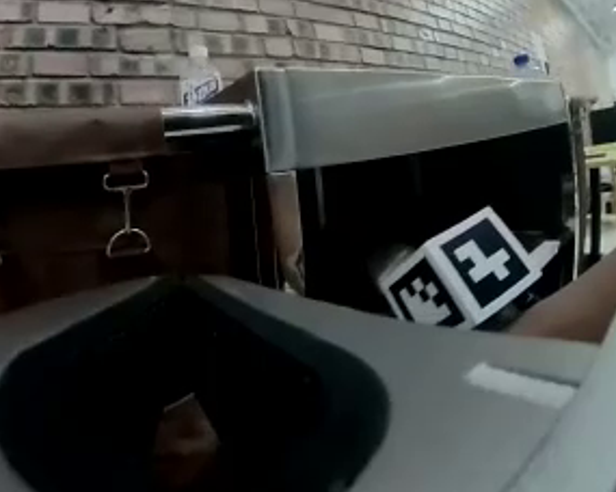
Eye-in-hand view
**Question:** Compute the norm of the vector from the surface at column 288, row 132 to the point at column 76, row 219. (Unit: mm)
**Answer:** 161 millimetres

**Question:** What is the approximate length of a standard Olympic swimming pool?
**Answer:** 50 metres

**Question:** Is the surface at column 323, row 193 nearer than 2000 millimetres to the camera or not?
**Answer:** yes

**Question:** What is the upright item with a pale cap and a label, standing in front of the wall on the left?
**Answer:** A bottle

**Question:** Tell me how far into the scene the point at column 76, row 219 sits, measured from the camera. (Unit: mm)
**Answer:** 179 millimetres

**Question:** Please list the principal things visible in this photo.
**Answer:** The photo shows a brick wall, a bottle, a metal clip, a dark open compartment and an object bearing black and white square markers.

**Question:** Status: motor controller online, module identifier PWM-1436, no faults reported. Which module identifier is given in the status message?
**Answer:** The module identifier given is PWM-1436.

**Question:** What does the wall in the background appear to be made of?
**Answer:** The wall appears to be made of brick.

